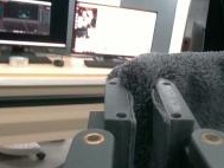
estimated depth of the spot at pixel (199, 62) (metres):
0.14
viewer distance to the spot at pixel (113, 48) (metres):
1.89
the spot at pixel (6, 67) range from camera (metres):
1.37
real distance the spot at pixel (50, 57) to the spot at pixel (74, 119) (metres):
0.45
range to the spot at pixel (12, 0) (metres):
1.57
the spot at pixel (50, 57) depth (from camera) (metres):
1.71
